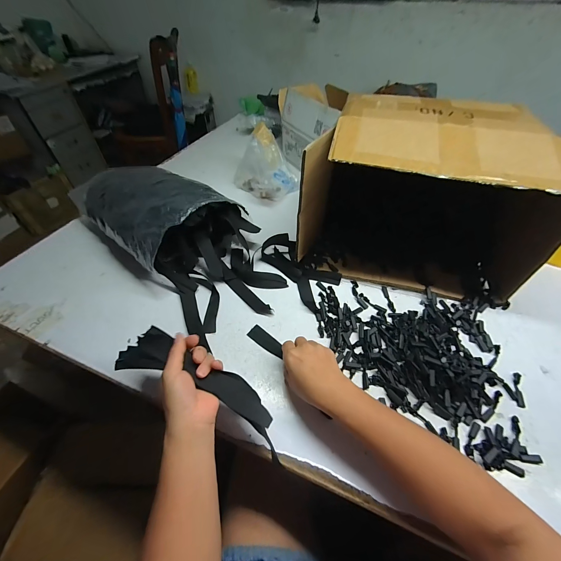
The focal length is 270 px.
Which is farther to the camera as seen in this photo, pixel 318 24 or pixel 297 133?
pixel 318 24

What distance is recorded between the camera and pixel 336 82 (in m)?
2.077

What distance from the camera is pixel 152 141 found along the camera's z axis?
6.561ft

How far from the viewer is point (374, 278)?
537 millimetres

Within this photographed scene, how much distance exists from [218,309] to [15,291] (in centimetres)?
41.6

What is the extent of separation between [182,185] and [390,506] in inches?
23.64

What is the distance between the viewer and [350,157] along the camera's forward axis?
15.44 inches

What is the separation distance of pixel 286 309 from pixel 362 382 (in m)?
0.178

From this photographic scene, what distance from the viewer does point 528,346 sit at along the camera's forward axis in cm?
44.8

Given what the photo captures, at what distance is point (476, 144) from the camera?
0.399m

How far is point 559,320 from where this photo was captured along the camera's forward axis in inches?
19.06

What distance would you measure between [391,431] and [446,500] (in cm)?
6.8

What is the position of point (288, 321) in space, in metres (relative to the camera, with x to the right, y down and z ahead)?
(0.015, 0.073, 0.487)

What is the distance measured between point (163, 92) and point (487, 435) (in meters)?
2.298

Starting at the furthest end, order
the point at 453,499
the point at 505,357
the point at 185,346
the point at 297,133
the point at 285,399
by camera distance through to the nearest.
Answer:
1. the point at 297,133
2. the point at 505,357
3. the point at 285,399
4. the point at 185,346
5. the point at 453,499

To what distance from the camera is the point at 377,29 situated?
1.791 meters

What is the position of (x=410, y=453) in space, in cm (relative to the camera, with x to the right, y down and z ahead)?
(13.1, 17.5, 27.3)

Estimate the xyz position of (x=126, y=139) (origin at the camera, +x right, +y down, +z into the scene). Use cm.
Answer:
(-109.8, -100.5, 191.9)

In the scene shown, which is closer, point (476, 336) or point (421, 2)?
point (476, 336)

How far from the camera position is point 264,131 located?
73.1 centimetres

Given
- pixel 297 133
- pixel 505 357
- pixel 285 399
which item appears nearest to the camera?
pixel 285 399

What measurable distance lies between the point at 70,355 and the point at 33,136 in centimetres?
221.2

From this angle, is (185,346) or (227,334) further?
(227,334)
